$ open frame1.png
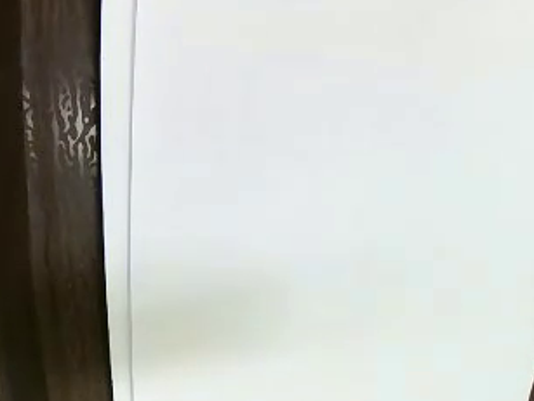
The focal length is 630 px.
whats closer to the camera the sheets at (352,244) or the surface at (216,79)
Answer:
The surface at (216,79).
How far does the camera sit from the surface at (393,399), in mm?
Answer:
253 millimeters.
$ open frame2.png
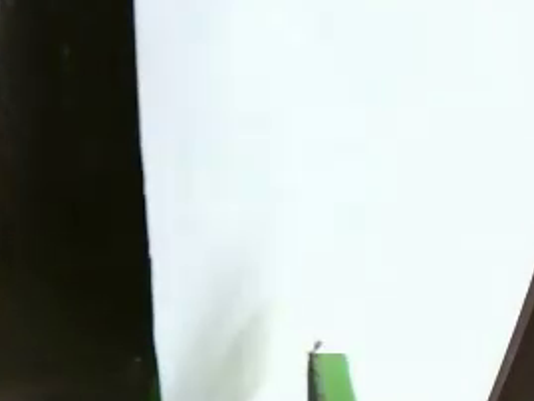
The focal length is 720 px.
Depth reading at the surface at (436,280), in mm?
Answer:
235 millimeters.
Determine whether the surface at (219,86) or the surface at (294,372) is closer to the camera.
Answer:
The surface at (219,86).
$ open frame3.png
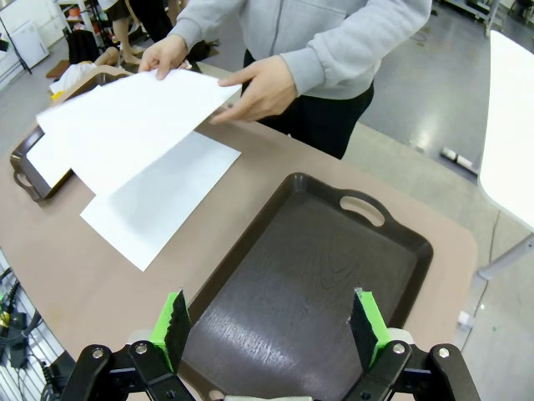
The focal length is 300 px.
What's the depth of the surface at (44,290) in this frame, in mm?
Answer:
460 millimeters.
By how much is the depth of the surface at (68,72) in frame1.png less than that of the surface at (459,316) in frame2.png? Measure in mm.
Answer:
96 millimeters.
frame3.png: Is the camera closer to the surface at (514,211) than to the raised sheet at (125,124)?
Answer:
No.
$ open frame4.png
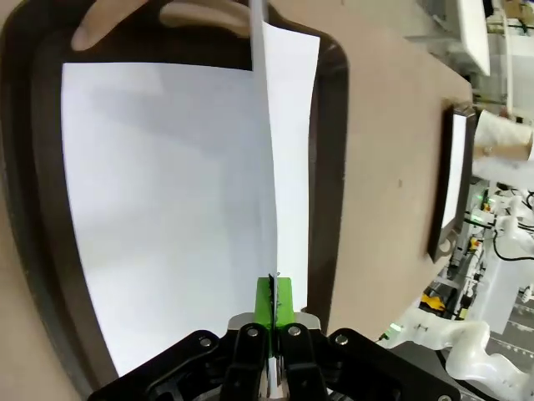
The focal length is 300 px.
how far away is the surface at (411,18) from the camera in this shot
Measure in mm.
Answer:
2198 millimeters.
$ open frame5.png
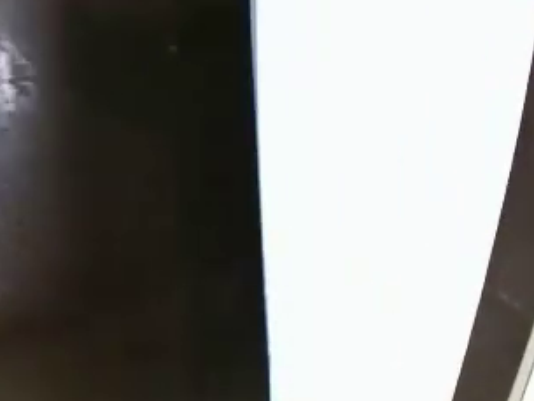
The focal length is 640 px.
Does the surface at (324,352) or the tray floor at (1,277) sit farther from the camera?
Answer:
The surface at (324,352).
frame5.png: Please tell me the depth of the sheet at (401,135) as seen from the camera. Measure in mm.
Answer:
204 millimeters.
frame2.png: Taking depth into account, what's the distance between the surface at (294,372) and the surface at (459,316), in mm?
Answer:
78 millimeters.
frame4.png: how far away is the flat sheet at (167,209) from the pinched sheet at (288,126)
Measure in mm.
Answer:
131 millimeters.
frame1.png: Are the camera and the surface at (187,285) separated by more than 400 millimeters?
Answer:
No.
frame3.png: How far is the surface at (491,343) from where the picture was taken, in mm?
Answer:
1132 millimeters.
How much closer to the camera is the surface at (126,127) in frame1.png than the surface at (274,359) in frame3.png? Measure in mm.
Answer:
230 millimeters.
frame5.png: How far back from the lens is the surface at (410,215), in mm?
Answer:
219 millimeters.
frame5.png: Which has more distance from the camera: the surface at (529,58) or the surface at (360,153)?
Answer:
The surface at (529,58).
